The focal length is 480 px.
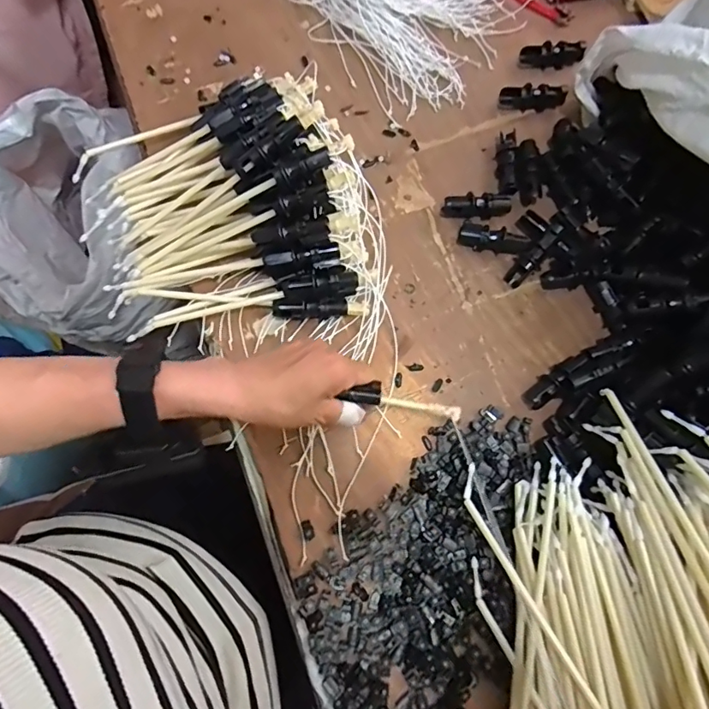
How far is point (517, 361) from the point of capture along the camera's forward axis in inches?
17.86

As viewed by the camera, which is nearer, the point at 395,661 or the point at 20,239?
the point at 395,661

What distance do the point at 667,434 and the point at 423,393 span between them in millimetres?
195

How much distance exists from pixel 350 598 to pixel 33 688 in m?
0.24

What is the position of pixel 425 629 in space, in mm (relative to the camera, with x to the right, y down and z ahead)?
(55, 216, 378)

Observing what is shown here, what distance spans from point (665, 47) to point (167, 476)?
1.802ft

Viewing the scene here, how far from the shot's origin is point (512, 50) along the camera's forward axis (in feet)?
1.74

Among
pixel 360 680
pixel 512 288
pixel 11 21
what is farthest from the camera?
pixel 11 21

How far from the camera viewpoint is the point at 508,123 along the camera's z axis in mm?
506

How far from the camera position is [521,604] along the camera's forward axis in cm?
38.0

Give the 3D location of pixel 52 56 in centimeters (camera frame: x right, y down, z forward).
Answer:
(-43.8, -43.3, 70.1)

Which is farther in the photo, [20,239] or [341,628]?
[20,239]

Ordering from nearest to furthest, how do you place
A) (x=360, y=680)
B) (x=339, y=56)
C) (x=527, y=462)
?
1. (x=360, y=680)
2. (x=527, y=462)
3. (x=339, y=56)

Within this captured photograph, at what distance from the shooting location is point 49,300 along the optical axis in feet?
2.50

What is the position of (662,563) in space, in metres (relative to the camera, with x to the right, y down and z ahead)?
(0.221, 0.150, 0.346)

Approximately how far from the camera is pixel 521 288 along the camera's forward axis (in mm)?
474

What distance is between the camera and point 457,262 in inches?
18.70

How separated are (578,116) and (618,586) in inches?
17.67

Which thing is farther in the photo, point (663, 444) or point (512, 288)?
point (512, 288)

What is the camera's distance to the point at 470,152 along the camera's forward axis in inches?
19.65

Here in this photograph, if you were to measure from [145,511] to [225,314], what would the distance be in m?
0.20

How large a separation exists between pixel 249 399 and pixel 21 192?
25.98 inches

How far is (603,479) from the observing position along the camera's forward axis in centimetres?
40.1
